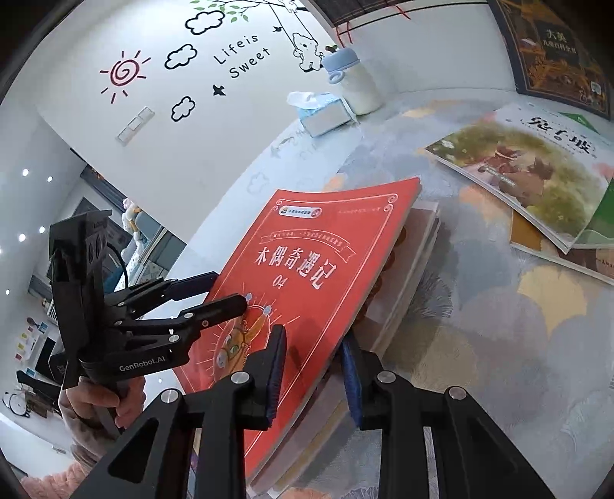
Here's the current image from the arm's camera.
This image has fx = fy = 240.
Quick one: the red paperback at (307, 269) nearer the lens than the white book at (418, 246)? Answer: No
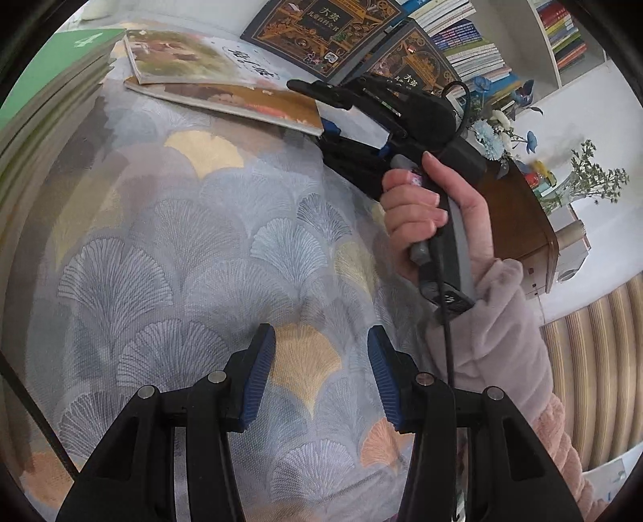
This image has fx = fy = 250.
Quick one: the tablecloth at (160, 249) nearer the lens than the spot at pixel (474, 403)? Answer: No
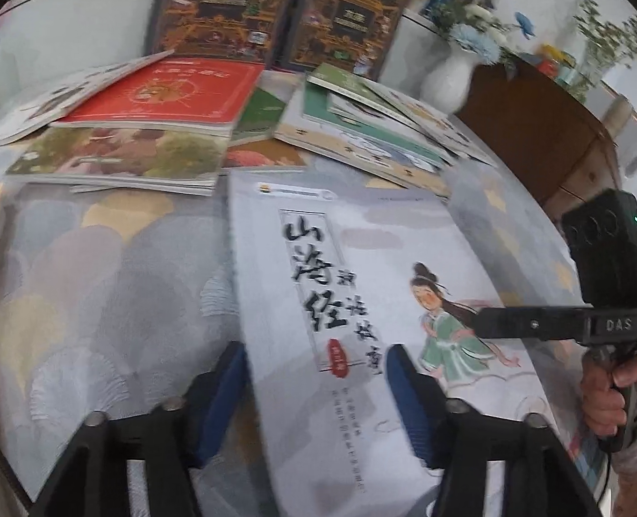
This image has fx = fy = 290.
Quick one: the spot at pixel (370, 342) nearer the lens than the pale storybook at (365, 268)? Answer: Yes
